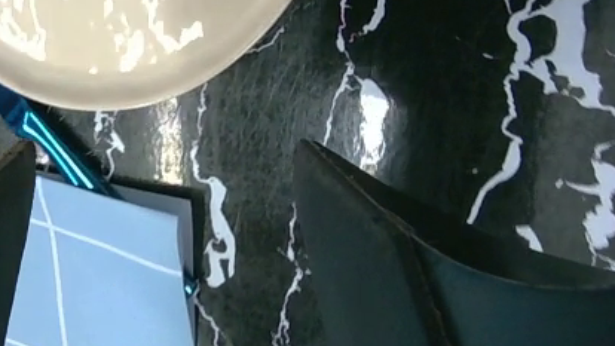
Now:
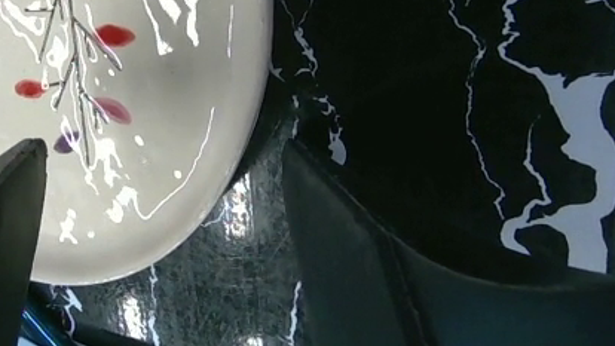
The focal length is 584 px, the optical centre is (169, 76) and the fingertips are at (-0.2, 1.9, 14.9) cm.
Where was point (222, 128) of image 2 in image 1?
out of view
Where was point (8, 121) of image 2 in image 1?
out of view
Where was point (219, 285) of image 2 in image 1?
[264, 106]
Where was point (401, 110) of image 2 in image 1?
out of view
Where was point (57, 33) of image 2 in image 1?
out of view
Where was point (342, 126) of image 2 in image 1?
out of view
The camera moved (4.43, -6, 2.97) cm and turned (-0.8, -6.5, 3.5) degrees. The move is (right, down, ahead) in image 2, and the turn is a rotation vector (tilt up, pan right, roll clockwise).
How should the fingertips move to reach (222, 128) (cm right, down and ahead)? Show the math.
Same point in image 1: out of view, so can't triangulate
Depth by eye ≈ 14.8 cm
Right of the camera = (x − centre x) × depth ÷ focal length = (222 − 169) × 14.8 ÷ 584 = 1.3 cm
Down from the camera = (y − centre y) × depth ÷ focal length = (128 − 76) × 14.8 ÷ 584 = 1.3 cm
From the fingertips = (right, down, depth) − fingertips = (1.3, 1.3, 14.8) − (-0.2, 1.9, 14.9) = (1.5, -0.6, -0.1) cm
Between the fingers? yes
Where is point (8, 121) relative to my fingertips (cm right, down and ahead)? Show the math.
Same point in image 1: out of view, so can't triangulate
Depth by eye ≈ 19.4 cm
Right of the camera = (x − centre x) × depth ÷ focal length = (8 − 169) × 19.4 ÷ 584 = -5.3 cm
Down from the camera = (y − centre y) × depth ÷ focal length = (121 − 76) × 19.4 ÷ 584 = 1.5 cm
From the fingertips = (right, down, depth) − fingertips = (-5.3, 1.5, 19.4) − (-0.2, 1.9, 14.9) = (-5.1, -0.4, 4.5) cm
Between the fingers? no
